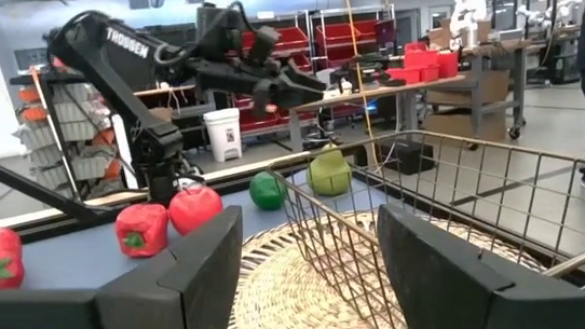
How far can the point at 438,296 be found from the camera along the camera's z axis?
0.07m

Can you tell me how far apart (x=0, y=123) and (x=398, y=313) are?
5681 mm

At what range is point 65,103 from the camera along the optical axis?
7.306 feet

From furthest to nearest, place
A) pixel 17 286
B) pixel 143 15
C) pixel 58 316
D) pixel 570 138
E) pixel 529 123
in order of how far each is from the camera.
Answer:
1. pixel 143 15
2. pixel 529 123
3. pixel 570 138
4. pixel 17 286
5. pixel 58 316

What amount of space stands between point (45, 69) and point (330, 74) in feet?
6.75

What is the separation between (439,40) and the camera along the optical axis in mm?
3354

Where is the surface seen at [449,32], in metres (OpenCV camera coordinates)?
(1.405, -1.183, 3.174)

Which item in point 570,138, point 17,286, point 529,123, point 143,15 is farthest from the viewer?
point 143,15

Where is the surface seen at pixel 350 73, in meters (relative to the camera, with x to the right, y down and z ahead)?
(0.451, -0.715, 2.767)

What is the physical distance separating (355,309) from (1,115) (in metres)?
5.64

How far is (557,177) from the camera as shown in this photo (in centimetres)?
265.2

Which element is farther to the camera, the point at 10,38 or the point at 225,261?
the point at 10,38

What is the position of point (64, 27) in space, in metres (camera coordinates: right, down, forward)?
(-0.404, -0.242, 0.590)

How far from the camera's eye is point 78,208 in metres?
0.59

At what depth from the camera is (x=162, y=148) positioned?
2.049 ft

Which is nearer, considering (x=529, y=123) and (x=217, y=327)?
(x=217, y=327)

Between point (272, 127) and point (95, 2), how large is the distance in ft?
9.65

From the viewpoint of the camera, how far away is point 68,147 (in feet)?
7.50

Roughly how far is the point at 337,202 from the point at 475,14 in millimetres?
3121

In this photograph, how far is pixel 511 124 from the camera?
11.715 ft

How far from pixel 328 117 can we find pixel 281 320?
3797 millimetres

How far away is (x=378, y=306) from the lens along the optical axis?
334 millimetres

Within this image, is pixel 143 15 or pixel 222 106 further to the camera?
pixel 143 15
